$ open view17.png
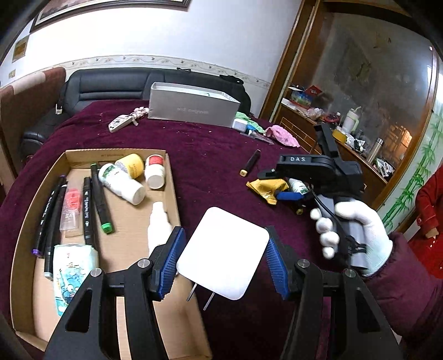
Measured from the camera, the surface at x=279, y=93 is 1.544m away.
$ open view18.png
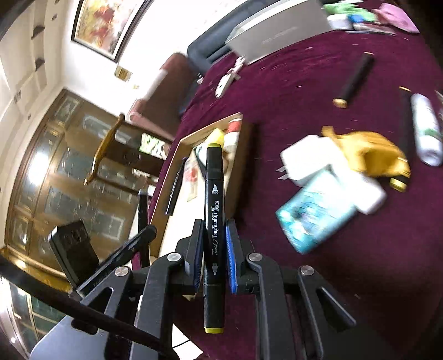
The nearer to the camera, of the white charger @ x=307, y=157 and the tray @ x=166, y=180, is the white charger.
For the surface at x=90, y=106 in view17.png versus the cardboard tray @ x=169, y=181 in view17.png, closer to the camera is the cardboard tray @ x=169, y=181 in view17.png.
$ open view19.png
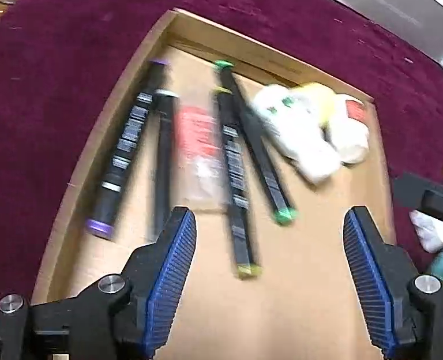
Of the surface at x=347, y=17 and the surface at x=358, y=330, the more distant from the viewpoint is the surface at x=347, y=17.
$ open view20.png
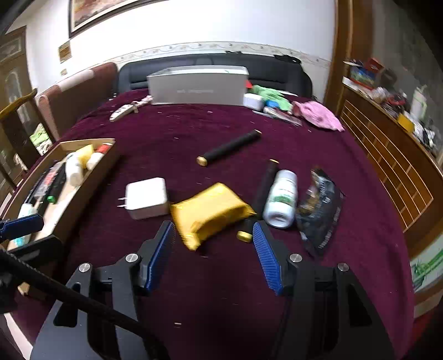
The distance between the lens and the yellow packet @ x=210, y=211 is 0.181m.
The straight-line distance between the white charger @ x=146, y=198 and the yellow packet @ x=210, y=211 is 0.080m.
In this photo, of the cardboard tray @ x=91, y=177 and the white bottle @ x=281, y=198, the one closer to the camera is the white bottle.
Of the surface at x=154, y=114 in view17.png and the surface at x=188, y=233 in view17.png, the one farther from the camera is the surface at x=154, y=114 in view17.png.
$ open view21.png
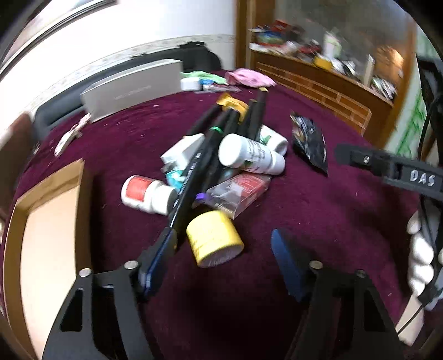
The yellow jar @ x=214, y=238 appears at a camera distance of 0.115m.
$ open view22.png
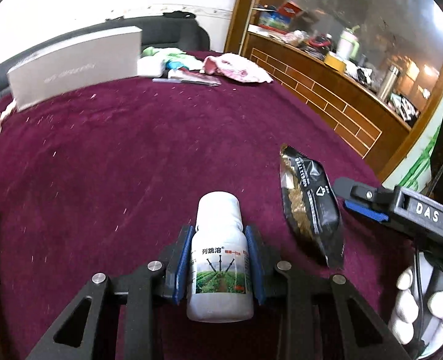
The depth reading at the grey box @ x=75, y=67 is 0.219m.
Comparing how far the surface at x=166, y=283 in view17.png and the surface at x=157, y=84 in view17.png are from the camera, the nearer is the surface at x=166, y=283 in view17.png.
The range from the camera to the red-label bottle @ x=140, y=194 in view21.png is 0.154m.
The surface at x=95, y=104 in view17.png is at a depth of 0.458m.
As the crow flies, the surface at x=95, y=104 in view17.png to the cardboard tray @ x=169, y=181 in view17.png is 0.563m.
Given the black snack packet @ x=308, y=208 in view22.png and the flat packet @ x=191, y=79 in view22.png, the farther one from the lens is the flat packet.
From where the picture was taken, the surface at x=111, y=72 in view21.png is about 0.920m away.
